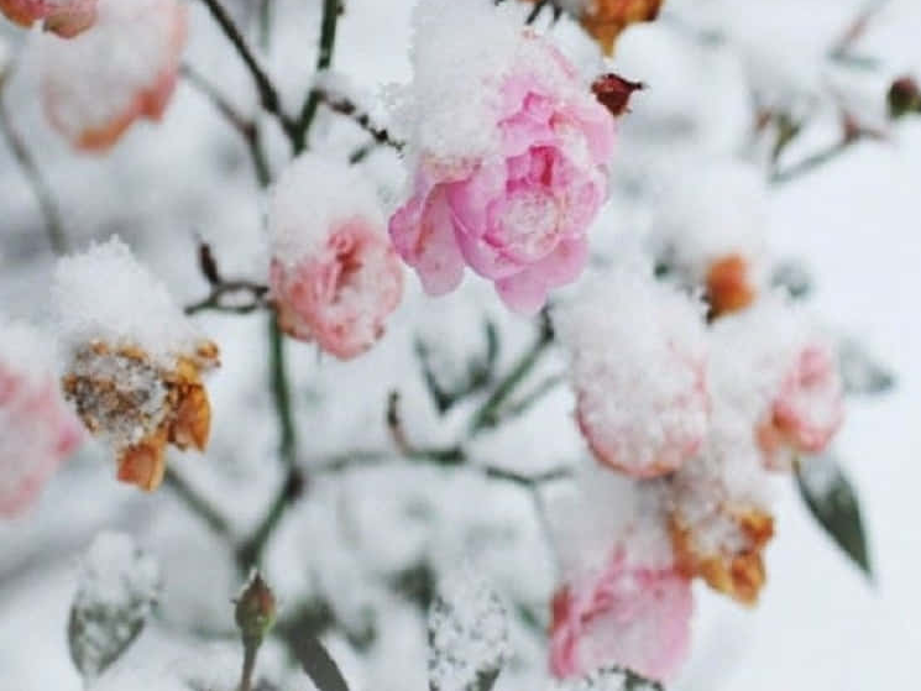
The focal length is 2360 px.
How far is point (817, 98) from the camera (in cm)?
63.9
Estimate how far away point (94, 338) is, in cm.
46.9
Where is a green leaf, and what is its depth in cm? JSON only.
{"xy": [835, 506], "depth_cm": 57.8}
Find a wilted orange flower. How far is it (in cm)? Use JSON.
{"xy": [141, 404], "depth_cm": 46.7}
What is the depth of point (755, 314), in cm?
57.3
